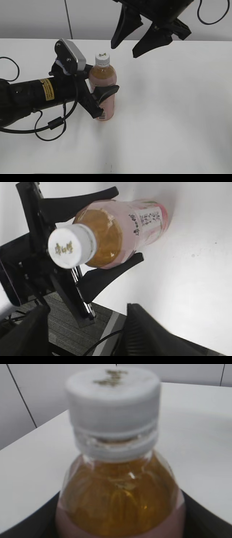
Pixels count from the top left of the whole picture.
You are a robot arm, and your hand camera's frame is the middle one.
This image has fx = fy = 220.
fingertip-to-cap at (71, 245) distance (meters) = 0.062
